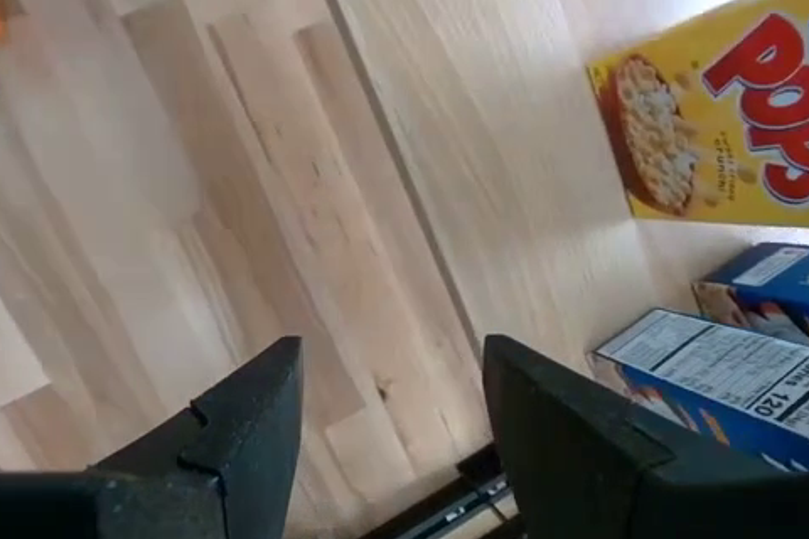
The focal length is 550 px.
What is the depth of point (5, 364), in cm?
32.0
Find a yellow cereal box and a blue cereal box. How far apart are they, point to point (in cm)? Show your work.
Yellow cereal box: pixel (737, 100), depth ≈ 17.5 cm
Blue cereal box: pixel (771, 394), depth ≈ 17.3 cm
Offset across the image ≈ 9.5 cm
Depth offset = 17.5 − 17.3 = 0.2 cm
Distance = √(offset across the image² + depth offset²) = √(9.5² + 0.2²) = 9.5 cm
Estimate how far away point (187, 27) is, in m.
0.324
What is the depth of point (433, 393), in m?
0.393
